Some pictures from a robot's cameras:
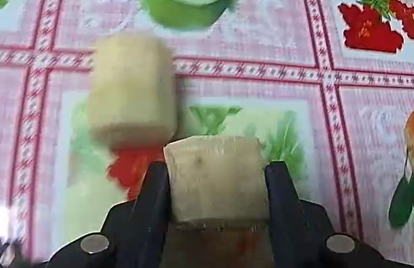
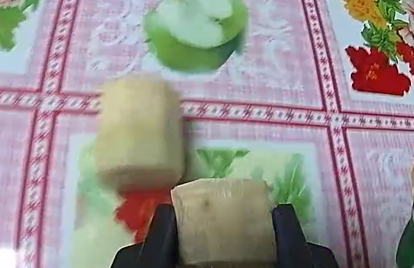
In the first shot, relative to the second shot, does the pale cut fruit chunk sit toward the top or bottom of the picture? Top
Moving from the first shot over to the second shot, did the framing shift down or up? Up
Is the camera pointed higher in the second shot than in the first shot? Yes
